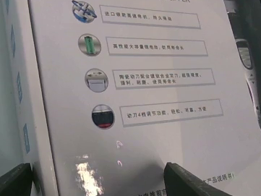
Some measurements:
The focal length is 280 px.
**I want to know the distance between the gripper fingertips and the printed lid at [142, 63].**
It measures 6.2 centimeters.

